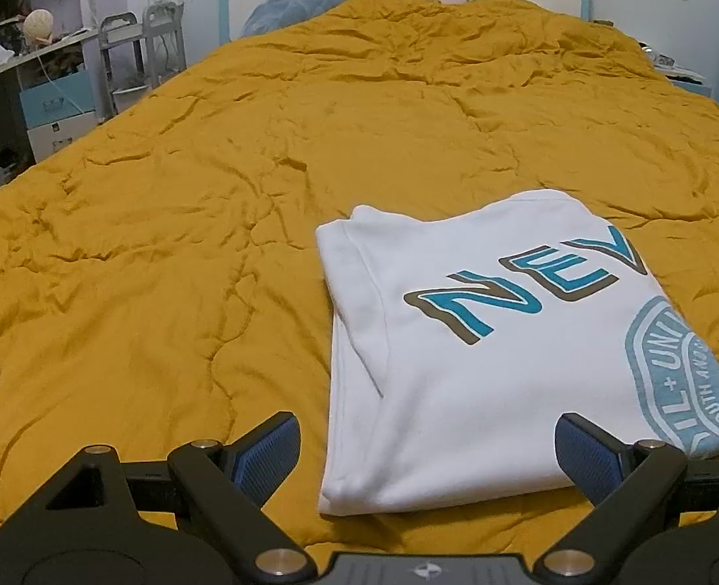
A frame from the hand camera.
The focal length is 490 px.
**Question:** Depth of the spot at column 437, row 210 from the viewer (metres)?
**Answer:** I'd say 0.524 metres.

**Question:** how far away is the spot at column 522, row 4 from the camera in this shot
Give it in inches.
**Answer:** About 57.8 inches.

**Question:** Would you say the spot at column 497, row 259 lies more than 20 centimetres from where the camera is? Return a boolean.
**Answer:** True

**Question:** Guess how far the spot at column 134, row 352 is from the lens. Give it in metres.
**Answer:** Around 0.335 metres.

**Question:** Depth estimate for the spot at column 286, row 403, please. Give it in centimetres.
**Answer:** Approximately 28.1 centimetres.

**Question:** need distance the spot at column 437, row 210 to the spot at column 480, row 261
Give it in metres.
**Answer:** Roughly 0.162 metres.

